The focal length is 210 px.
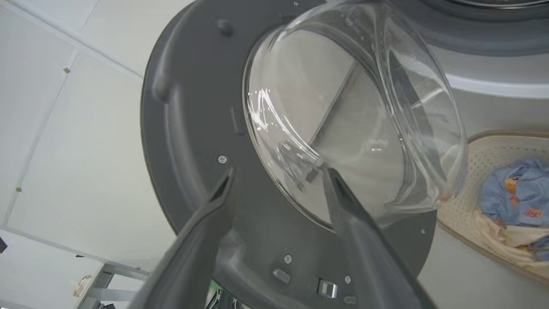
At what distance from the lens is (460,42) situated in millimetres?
302

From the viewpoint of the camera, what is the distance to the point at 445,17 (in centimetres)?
28.5

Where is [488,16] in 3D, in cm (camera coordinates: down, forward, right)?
(-19.1, 27.7, 30.1)

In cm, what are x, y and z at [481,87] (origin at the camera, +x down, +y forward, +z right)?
(-11.1, 34.7, 35.6)

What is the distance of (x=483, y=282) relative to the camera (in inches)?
16.67

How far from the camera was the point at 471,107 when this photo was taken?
397mm

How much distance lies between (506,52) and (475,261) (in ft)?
1.452

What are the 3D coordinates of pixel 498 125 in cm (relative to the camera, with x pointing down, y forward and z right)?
(-5.4, 39.0, 43.4)

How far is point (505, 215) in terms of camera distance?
1.289ft

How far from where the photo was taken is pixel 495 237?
394 millimetres

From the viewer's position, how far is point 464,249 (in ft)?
1.592

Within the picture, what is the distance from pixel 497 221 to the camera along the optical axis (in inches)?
15.73

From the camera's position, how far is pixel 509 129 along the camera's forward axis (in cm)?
37.8
